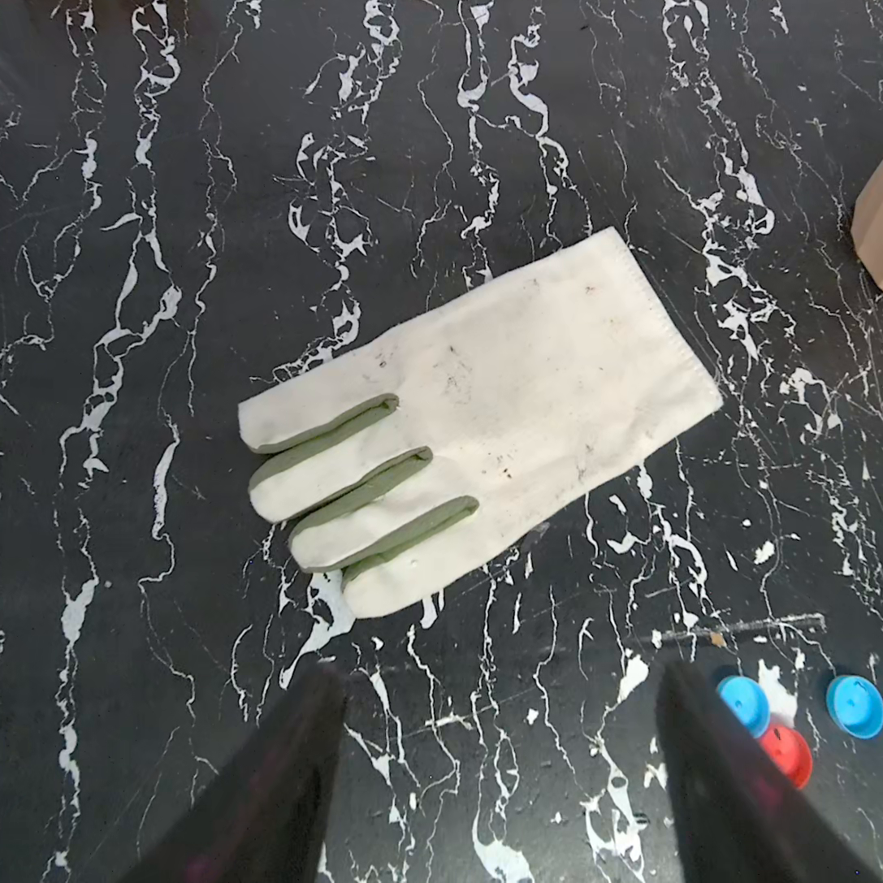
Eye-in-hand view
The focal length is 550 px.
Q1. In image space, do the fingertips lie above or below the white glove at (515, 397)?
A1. below

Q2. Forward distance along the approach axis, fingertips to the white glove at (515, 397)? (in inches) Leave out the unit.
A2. 8.5

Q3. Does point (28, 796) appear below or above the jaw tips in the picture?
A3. below

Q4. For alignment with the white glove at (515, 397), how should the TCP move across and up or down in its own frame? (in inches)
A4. right: 0.2 and down: 2.4

